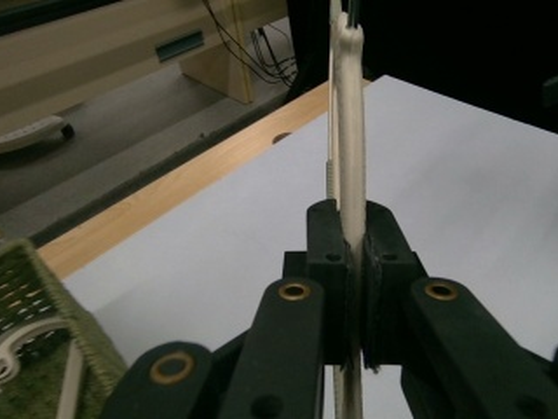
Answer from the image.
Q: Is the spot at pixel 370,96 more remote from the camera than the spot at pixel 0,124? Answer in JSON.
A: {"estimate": false}
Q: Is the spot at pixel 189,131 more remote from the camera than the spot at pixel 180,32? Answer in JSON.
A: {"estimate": true}
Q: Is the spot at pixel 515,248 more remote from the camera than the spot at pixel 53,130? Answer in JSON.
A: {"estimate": false}
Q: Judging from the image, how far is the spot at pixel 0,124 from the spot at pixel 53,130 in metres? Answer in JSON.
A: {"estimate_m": 0.48}
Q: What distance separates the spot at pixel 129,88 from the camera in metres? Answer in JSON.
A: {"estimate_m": 2.12}
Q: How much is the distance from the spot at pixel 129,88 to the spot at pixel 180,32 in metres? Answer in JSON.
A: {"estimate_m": 0.75}
